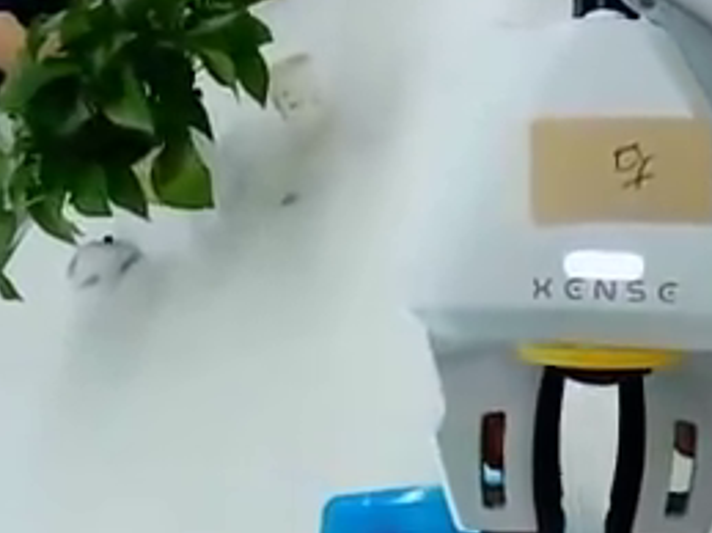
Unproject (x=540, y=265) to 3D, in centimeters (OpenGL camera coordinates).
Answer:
(2.4, 0.0, -7.4)

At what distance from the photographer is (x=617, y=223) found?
7.0 centimetres

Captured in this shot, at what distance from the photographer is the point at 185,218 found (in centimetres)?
70.0

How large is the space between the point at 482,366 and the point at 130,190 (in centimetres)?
44.3

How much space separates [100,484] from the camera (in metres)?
0.461

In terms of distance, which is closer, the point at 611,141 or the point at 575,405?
the point at 611,141

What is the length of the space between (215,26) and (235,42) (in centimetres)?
2.6

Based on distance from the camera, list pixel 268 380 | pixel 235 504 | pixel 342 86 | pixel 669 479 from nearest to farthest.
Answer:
pixel 669 479 → pixel 235 504 → pixel 268 380 → pixel 342 86

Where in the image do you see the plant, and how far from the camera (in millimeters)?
(119,59), 440 millimeters

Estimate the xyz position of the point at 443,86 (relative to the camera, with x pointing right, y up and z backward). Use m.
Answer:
(0.092, 0.218, -0.680)

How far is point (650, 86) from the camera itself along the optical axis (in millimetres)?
72

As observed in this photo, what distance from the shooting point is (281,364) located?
0.455 metres

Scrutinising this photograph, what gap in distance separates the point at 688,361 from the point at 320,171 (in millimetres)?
546

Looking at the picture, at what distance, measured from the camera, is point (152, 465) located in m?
0.446

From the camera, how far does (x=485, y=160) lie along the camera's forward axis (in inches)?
3.13

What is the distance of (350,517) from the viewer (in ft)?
0.950

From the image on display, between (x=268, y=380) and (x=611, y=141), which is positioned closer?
(x=611, y=141)

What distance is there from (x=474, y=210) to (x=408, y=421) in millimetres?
309
